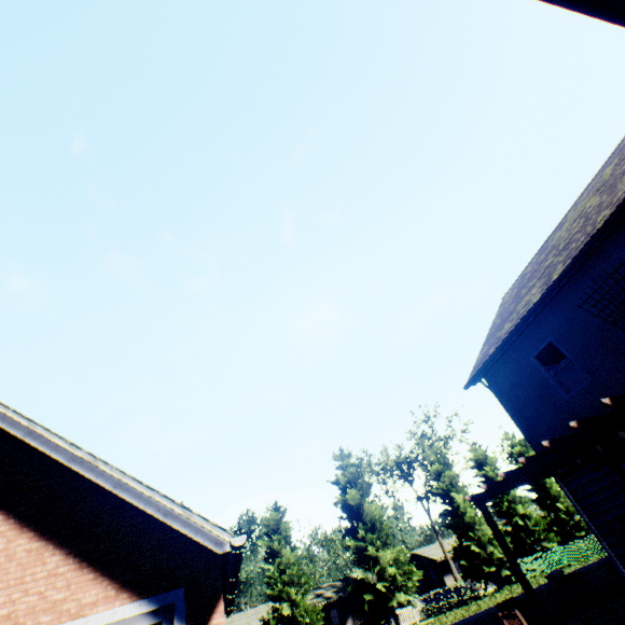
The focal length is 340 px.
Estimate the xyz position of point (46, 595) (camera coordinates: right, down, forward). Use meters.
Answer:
(-4.16, 4.44, 5.33)

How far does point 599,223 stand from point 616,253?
871 mm

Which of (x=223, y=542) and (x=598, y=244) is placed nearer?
(x=223, y=542)

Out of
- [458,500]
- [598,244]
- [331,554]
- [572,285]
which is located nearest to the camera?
[598,244]

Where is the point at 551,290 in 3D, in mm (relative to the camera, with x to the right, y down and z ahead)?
(6752, -611, 9693)

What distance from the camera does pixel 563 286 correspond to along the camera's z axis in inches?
382

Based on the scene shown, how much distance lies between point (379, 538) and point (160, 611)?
29169 mm

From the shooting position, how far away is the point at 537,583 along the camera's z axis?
2125cm

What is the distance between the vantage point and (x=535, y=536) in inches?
1216

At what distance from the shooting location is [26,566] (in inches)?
218

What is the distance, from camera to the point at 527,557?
1135 inches

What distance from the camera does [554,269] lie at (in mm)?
10408

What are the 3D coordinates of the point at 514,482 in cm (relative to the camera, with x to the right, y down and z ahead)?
(474, 398, 792)

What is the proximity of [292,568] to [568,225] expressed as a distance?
27.7m

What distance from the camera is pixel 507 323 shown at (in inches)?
489

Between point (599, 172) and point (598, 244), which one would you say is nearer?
point (598, 244)

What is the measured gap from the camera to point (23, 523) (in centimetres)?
593

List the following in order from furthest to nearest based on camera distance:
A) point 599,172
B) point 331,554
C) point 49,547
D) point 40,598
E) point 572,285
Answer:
point 331,554
point 599,172
point 572,285
point 49,547
point 40,598

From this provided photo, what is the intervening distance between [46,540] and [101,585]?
127cm

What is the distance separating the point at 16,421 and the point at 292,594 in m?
25.7

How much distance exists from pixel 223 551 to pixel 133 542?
1687 mm

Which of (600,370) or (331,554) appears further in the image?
(331,554)

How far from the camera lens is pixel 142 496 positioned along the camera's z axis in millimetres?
6087
